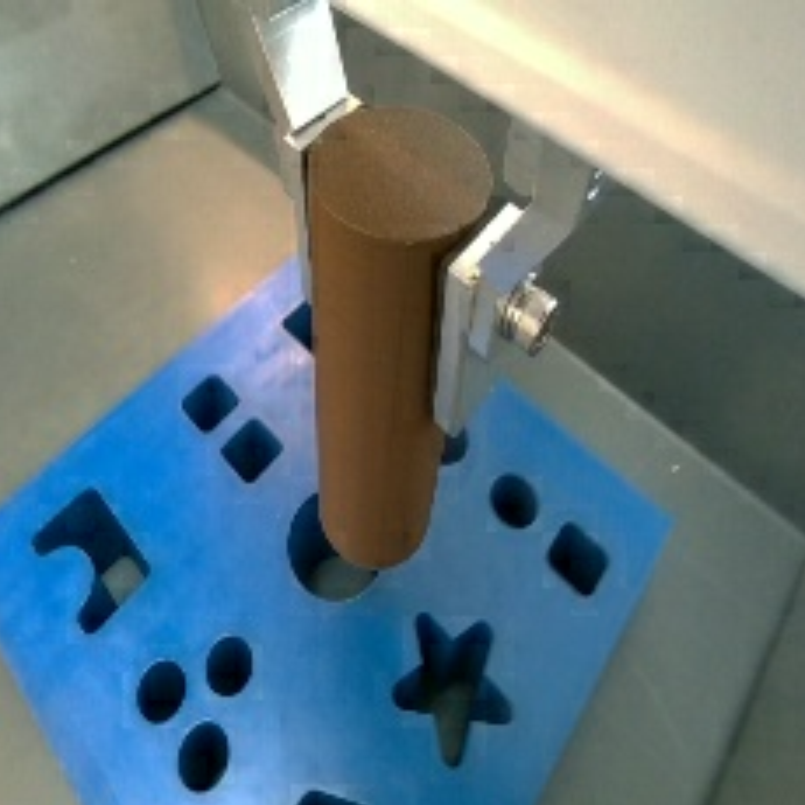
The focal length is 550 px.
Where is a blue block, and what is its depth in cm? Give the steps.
Location: (204, 712)
Edges: (40, 478), (549, 772)
Size in pixels = √((549 − 40)² + (772 − 478)²) = 588 px
Actual size ≈ 24.0 cm
Depth = focal length × actual size / size in pixels = 550 × 24.0 / 588 = 22.4 cm
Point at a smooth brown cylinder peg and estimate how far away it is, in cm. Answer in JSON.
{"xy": [390, 190], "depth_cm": 11.2}
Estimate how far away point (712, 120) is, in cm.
6.5
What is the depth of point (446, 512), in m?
0.25
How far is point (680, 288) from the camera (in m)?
0.30
